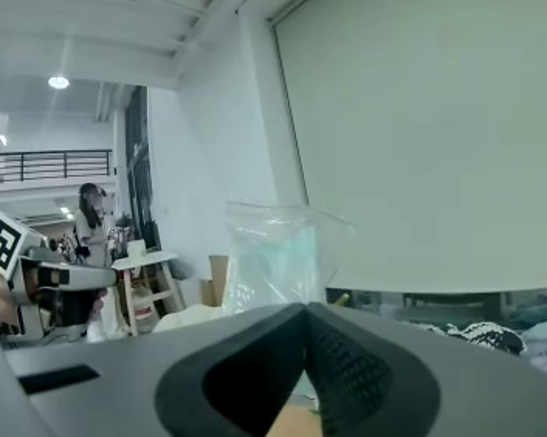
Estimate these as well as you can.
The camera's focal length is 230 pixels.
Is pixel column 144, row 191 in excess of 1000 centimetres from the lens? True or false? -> false
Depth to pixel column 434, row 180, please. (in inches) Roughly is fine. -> 34 inches
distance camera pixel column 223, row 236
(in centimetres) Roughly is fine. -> 184 centimetres
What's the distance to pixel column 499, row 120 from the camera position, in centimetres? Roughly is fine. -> 61 centimetres
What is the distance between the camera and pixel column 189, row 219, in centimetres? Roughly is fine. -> 230 centimetres
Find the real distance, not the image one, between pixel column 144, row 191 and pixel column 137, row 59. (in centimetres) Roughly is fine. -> 306 centimetres
